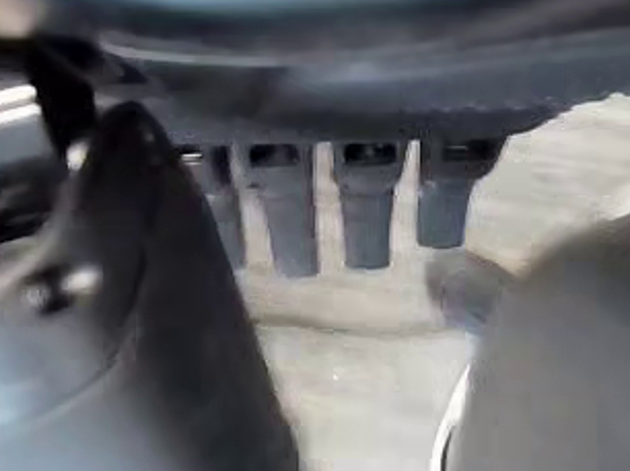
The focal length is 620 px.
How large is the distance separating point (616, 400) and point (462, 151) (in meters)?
0.051

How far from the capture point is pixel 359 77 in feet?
0.215

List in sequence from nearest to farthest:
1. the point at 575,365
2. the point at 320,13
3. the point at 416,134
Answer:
1. the point at 320,13
2. the point at 416,134
3. the point at 575,365

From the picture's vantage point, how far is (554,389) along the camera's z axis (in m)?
0.128

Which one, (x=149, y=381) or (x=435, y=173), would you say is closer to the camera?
(x=149, y=381)

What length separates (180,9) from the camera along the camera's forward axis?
0.054m

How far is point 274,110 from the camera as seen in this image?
0.239ft

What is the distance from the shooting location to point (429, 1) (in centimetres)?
5.5

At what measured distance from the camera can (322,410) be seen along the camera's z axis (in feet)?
2.248

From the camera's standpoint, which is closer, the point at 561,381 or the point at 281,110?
the point at 281,110

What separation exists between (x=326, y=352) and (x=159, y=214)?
2.085 ft

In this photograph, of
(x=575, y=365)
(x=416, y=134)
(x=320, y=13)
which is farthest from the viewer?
(x=575, y=365)

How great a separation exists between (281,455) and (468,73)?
0.162 feet

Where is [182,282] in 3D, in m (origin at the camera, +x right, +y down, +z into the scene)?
(-0.013, 0.005, 0.063)

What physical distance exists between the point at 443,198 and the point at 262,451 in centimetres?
8.1

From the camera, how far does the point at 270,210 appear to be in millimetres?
133

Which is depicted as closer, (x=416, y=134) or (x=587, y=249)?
(x=416, y=134)

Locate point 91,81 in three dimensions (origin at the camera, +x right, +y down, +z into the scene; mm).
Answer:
(-23, -16, 63)

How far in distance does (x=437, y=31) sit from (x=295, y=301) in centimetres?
64.5

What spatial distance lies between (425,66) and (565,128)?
0.592 m

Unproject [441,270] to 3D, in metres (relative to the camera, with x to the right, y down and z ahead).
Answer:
(0.129, 0.035, 0.634)

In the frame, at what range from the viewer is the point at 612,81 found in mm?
69

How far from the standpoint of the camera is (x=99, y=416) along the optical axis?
2.14 inches
